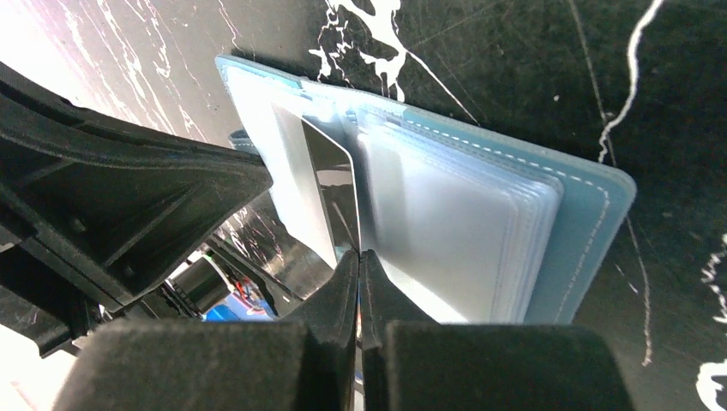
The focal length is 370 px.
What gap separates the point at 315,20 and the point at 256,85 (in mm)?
44

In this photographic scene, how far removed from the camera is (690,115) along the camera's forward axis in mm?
64

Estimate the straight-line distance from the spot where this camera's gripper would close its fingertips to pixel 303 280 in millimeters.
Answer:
155

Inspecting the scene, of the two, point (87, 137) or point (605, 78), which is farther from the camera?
point (87, 137)

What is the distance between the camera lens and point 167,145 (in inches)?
5.80

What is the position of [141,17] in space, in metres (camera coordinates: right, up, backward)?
(-0.121, 0.105, -0.200)

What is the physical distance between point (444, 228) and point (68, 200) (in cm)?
12.7

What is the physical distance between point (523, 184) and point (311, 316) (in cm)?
5.6

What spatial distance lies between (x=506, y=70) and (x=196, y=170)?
0.407ft

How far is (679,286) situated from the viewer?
8.4cm

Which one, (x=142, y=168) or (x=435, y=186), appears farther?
(x=142, y=168)

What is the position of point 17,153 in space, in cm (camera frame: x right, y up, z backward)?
(-10.3, 1.7, -10.9)

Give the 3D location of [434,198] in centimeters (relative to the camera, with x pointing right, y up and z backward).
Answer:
(2.0, 0.3, -10.8)

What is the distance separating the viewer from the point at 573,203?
83 millimetres

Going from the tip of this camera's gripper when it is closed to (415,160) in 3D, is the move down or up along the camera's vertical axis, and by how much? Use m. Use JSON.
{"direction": "up", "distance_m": 0.033}

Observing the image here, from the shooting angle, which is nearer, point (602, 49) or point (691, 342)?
point (602, 49)

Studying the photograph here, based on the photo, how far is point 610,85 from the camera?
2.74 inches

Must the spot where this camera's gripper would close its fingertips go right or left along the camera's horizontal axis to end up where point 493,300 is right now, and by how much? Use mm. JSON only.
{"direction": "right", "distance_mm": 42}

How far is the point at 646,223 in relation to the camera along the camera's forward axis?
3.17 inches

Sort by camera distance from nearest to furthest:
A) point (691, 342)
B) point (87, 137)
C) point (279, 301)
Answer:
point (691, 342) → point (87, 137) → point (279, 301)

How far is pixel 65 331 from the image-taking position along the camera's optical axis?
0.411ft

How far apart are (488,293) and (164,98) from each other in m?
0.250

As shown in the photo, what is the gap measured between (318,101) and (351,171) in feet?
0.084

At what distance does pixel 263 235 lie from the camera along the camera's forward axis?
0.960 feet

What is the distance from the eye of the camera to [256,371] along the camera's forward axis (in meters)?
0.031

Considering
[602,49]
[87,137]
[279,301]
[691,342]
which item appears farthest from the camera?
[279,301]

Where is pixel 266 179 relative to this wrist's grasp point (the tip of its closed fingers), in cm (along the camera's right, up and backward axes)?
(-4.6, 3.4, -3.1)
